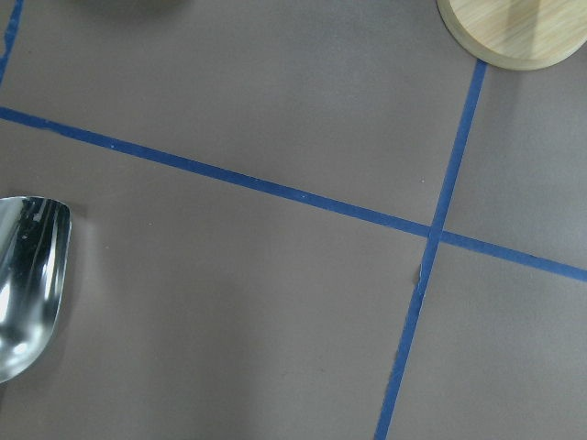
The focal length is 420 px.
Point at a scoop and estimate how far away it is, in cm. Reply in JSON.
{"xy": [35, 224], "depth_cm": 34.6}
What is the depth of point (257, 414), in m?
0.360
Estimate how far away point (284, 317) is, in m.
0.363
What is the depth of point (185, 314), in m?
0.362
